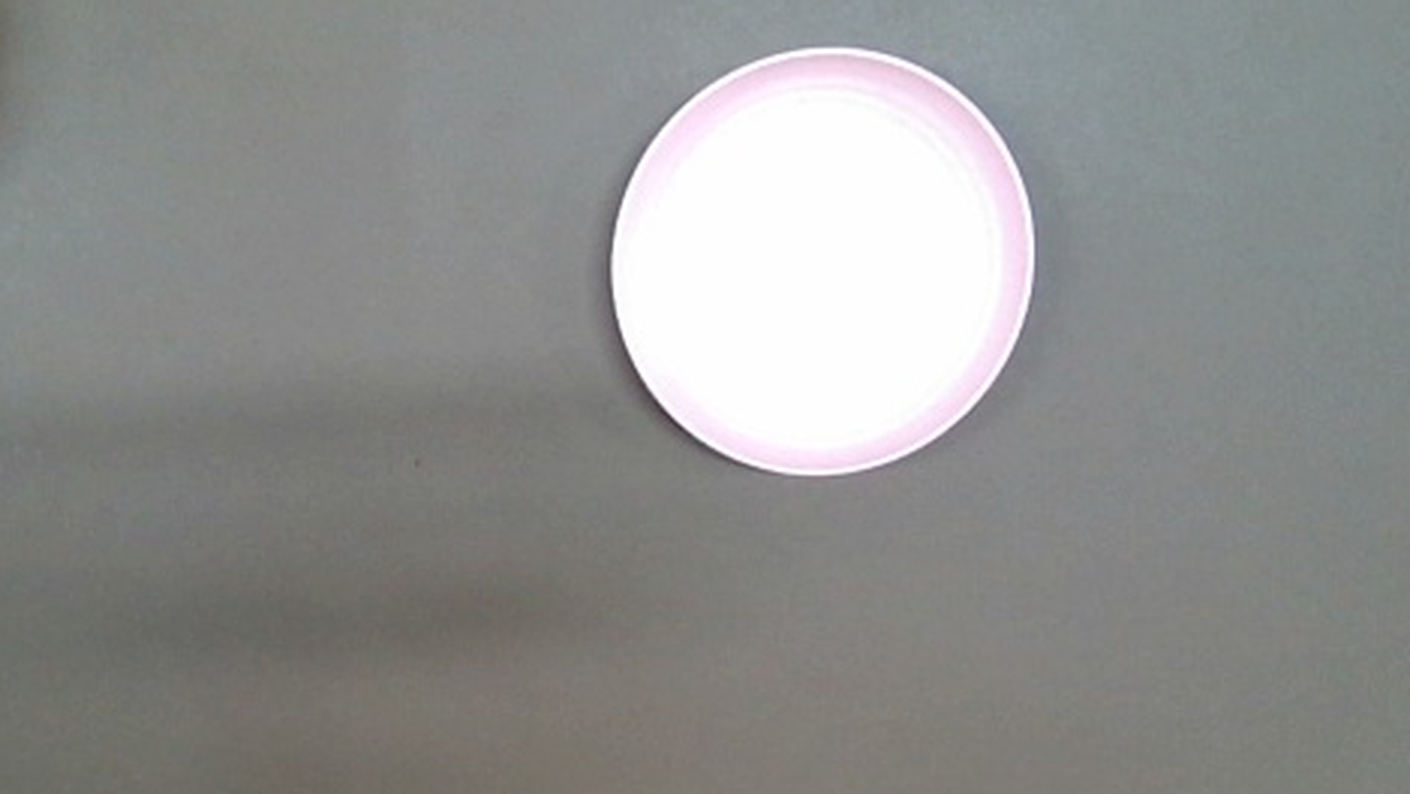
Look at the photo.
[INFO] breadth of the pink plate at (822,245) (millimeters): 197
